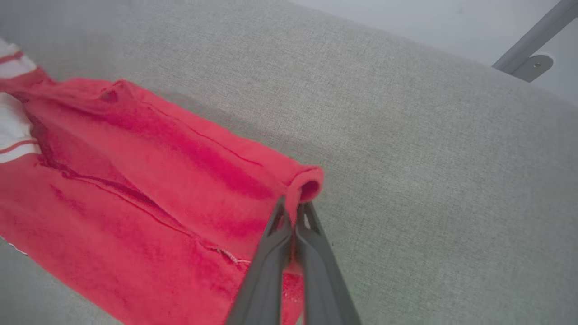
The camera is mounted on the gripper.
Which is closer: the surface at 201,27, the surface at 441,27? Tell me briefly.
The surface at 201,27, I think.

i need the depth for the surface at 193,131
Round it. Tell me briefly.
Depth: 18cm.

Does the surface at 127,78 sit beyond the 10cm mark from the camera?
yes

